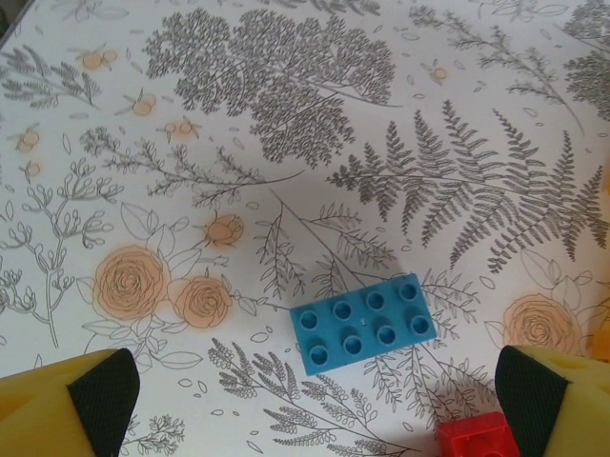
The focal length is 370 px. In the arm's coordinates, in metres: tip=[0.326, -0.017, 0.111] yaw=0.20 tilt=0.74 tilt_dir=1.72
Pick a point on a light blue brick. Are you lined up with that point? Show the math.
Light blue brick: pixel (362, 324)
Going straight down, the gripper lands at: (307, 353)
Error right in the picture ≈ 0.026 m
Error up in the picture ≈ 0.012 m
Picture right, in the arm's axes = (cos(yaw), sin(yaw)) = (cos(0.20), sin(0.20)) = (0.980, 0.199)
Picture up, in the arm's axes = (-sin(yaw), cos(yaw)) = (-0.199, 0.980)
Move = error right * picture right + error up * picture up = 0.026 * (0.980, 0.199) + 0.012 * (-0.199, 0.980) = (0.023, 0.017) m
Goal = tip + move = (0.326, -0.017) + (0.023, 0.017) = (0.349, 0.000) m
Length of the move = sqrt(0.023^2 + 0.017^2) = 0.029 m
Lined up (within 0.02 m)? 0.029 >= 0.02, so no
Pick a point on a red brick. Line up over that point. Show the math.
Red brick: pixel (477, 438)
Going straight down, the gripper lands at: (307, 353)
Error right in the picture ≈ 0.074 m
Error up in the picture ≈ -0.037 m
Picture right, in the arm's axes = (cos(yaw), sin(yaw)) = (cos(0.20), sin(0.20)) = (0.980, 0.199)
Picture up, in the arm's axes = (-sin(yaw), cos(yaw)) = (-0.199, 0.980)
Move = error right * picture right + error up * picture up = 0.074 * (0.980, 0.199) + (-0.037) * (-0.199, 0.980) = (0.080, -0.022) m
Goal = tip + move = (0.326, -0.017) + (0.080, -0.022) = (0.406, -0.039) m
Length of the move = sqrt(0.080^2 + (-0.022)^2) = 0.083 m
Lined up to begin with (within 0.02 m)? 0.083 >= 0.02, so no
